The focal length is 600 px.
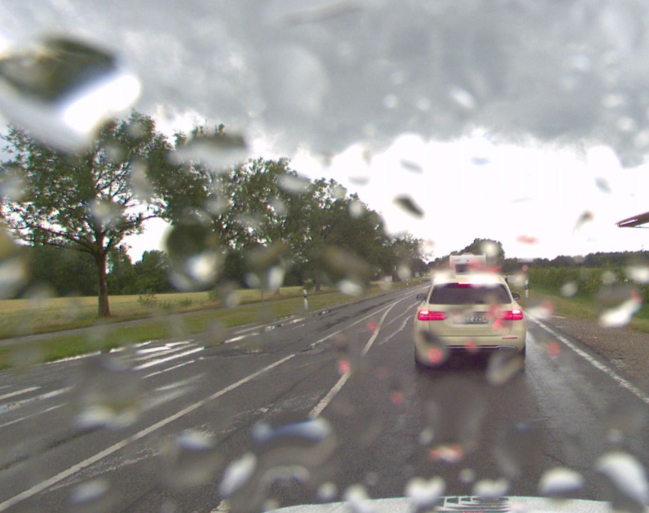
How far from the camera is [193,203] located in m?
34.7

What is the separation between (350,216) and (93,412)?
6048 cm

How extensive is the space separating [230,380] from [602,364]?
5758 mm

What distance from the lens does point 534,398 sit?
27.5 feet

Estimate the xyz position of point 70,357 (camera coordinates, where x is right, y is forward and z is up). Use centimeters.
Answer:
(-612, 1690, -253)

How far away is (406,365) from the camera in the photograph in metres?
9.49

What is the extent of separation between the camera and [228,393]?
8317mm

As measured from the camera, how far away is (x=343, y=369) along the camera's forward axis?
955 cm

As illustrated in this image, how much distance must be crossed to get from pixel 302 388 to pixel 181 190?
2801 centimetres

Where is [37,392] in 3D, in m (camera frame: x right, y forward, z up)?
(-4.14, 10.20, -2.04)

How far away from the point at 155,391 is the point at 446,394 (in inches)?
161

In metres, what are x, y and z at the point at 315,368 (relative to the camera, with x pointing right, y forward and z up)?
(-0.05, 10.03, -1.80)

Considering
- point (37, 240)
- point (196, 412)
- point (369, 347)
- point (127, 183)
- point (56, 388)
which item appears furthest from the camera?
point (37, 240)

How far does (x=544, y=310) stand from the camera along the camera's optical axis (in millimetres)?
20970

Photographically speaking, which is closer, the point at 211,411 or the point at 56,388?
the point at 211,411

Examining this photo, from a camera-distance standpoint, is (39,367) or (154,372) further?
(39,367)

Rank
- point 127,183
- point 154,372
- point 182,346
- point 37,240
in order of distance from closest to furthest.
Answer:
point 154,372 → point 182,346 → point 127,183 → point 37,240

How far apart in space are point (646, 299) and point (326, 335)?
15766 mm

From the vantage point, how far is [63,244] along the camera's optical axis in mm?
32753

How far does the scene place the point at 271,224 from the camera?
53.8 meters

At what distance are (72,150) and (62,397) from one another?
80.7 feet

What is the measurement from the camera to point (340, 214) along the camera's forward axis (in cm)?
6635

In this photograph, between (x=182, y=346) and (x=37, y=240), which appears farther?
(x=37, y=240)
